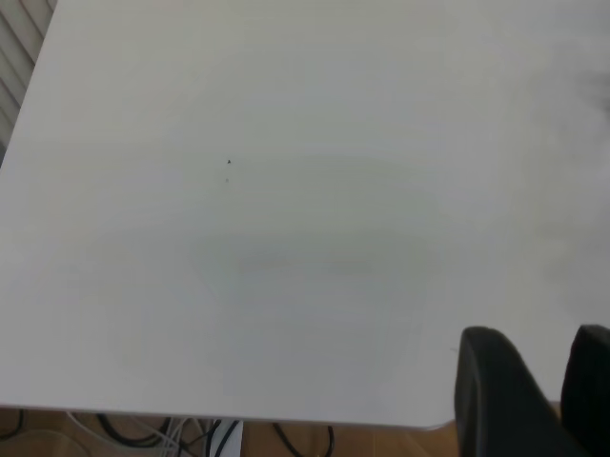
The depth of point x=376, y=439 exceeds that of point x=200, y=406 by 27 inches.
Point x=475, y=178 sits 21 inches from the camera.
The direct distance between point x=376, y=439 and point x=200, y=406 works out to 30 inches.
